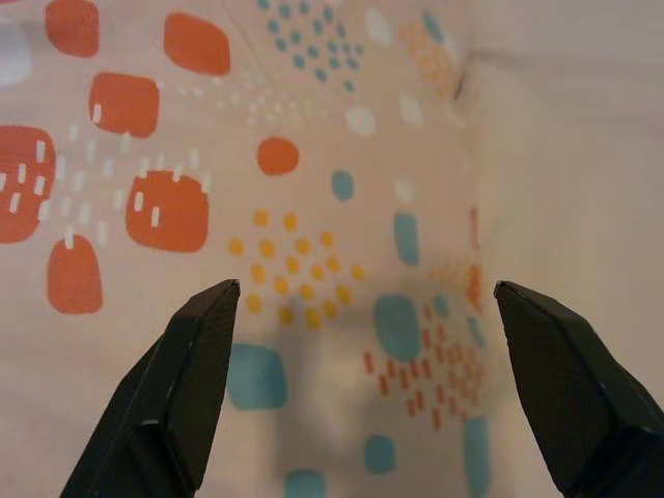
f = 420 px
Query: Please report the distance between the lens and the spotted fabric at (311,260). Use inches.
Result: The spotted fabric at (311,260) sits about 7.5 inches away.
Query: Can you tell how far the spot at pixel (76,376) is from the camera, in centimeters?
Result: Close to 14.2 centimeters.
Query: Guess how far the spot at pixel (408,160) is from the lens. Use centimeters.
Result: I'd estimate 23.6 centimeters.
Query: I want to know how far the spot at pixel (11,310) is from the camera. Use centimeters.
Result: The spot at pixel (11,310) sits about 14.2 centimeters away.
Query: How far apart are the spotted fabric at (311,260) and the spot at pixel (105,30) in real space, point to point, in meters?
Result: Around 0.131 meters.
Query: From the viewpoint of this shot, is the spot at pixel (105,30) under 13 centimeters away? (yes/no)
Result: No.
